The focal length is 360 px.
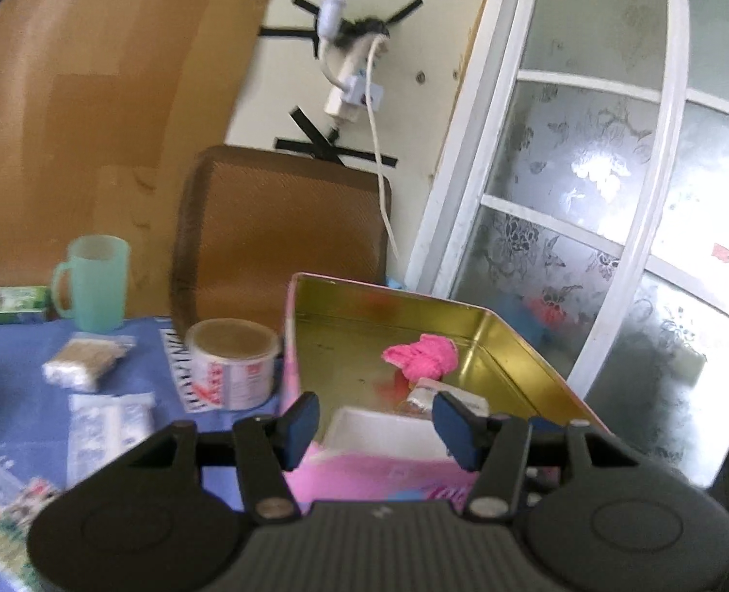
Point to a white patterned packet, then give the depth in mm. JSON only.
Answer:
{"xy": [111, 430], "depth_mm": 207}

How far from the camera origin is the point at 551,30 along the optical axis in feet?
1.624

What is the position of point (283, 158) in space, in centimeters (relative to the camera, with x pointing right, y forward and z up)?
(-11.9, 49.1, 20.0)

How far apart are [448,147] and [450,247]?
8.00 inches

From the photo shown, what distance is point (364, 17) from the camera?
463mm

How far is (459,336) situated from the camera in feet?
1.765

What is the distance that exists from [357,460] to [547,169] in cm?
57.4

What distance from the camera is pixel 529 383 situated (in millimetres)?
420

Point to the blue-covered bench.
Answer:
(28, 409)

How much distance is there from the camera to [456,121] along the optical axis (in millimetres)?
640

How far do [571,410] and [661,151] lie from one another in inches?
15.11

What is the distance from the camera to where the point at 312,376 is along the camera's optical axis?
1.216 feet

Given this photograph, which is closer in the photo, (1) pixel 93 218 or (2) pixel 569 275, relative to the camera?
(1) pixel 93 218

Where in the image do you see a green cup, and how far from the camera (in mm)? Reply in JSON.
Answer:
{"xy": [94, 283], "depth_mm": 327}

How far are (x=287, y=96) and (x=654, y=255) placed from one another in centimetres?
57.2

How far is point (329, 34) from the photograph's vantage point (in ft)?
1.232

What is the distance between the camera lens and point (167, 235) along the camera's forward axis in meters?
0.449

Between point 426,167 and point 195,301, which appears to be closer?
point 195,301

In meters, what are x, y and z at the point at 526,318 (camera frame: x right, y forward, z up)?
(0.283, 0.590, -0.038)

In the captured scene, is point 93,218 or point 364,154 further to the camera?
point 364,154
